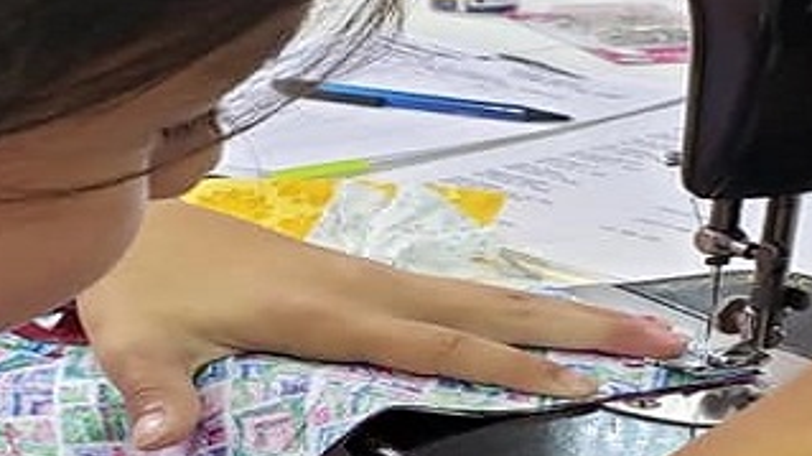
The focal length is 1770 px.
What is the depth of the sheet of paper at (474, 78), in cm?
113.0
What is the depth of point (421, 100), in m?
1.16
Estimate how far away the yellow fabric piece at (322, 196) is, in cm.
89.3
